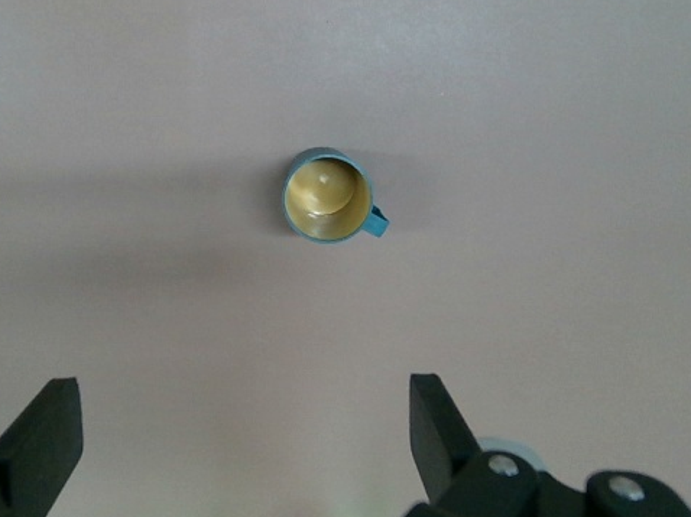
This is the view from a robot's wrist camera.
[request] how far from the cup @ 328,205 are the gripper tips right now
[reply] Right now, the cup @ 328,205 is 0.441 meters from the gripper tips.
